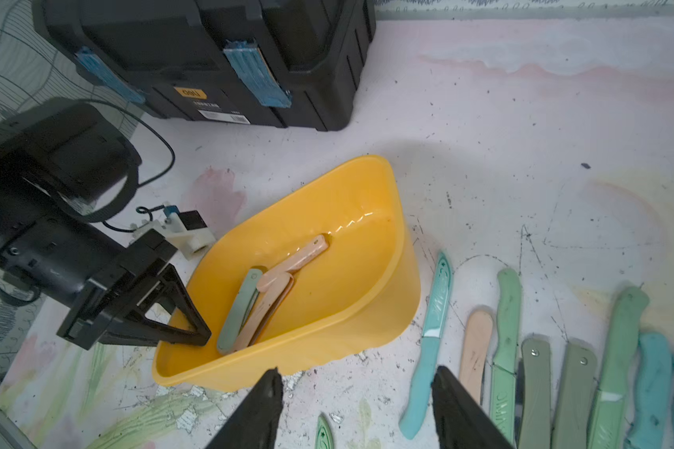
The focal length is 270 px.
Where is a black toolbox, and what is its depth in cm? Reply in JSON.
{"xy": [206, 61], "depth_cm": 29.9}
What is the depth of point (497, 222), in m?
0.29
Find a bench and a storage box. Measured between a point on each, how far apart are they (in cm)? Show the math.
Bench: at (510, 164), depth ≈ 30.0 cm
Storage box: at (367, 324), depth ≈ 18.2 cm
Gap in the image plane ≈ 21.3 cm
Depth gap = 30.0 - 18.2 = 11.8 cm
Straight-line distance = sqrt(gap in the image plane^2 + depth gap^2) = sqrt(21.3^2 + 11.8^2) = 24.4 cm
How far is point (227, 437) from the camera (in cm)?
6.5
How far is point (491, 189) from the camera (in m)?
0.30
